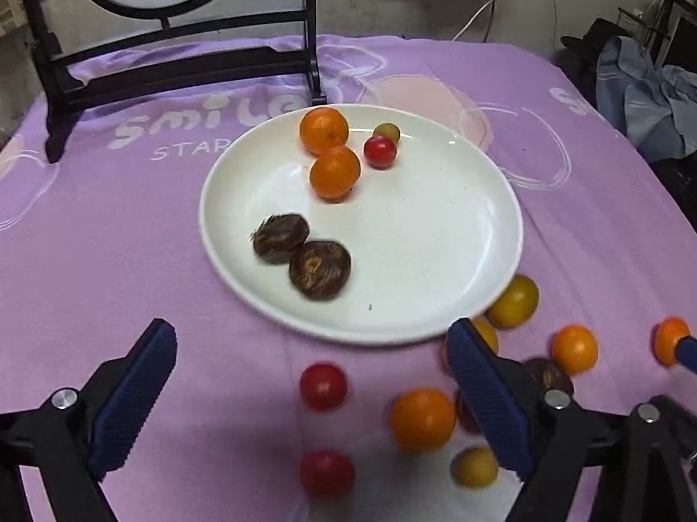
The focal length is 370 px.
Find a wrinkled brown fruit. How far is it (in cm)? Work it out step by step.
Location: (320, 267)
Edges: (289, 270), (350, 270)
Apparent span = 350 - 289 = 61 px
Real span ~ 4.0 cm
Depth = focal length * real span / apparent span = 370 * 4.0 / 61 = 24.3 cm
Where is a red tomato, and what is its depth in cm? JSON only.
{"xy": [323, 388], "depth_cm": 19.2}
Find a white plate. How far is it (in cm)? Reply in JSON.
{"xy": [433, 233], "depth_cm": 28.6}
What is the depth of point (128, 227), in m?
0.297
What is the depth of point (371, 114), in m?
0.362
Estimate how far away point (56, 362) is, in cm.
21.3
